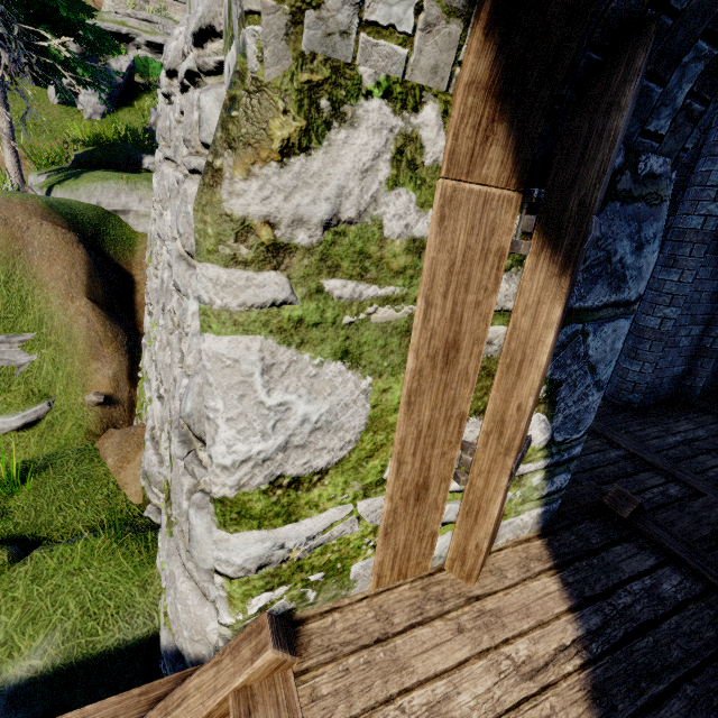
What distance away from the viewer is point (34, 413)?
16.0ft

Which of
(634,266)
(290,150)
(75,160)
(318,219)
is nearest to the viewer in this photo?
(290,150)

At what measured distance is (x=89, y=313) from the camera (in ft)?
17.3

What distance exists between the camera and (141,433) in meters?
4.42

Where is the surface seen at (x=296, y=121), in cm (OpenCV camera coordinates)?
(-18, -70, 106)

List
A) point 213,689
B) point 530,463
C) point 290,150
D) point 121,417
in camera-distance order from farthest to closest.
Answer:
point 121,417
point 530,463
point 213,689
point 290,150

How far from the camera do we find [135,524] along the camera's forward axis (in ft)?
11.6

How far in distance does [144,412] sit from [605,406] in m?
7.15

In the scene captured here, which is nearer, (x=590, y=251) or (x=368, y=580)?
(x=590, y=251)

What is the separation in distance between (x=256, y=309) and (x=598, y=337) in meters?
1.90

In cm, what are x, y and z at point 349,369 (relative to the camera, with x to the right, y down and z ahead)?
(-4, 4, 146)

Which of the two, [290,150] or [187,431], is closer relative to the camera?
[290,150]

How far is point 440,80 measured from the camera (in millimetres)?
1170

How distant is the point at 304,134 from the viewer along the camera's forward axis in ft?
3.54

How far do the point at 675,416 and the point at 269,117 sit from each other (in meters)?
7.66

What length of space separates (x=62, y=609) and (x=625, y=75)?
4705 millimetres

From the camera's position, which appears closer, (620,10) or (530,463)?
(620,10)

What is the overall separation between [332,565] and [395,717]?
0.64 metres

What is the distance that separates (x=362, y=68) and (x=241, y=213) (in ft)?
1.85

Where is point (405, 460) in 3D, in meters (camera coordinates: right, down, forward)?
(0.23, 0.50, 1.77)

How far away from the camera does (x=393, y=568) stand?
2072mm

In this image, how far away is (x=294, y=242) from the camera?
1.19 meters

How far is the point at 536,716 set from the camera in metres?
1.61
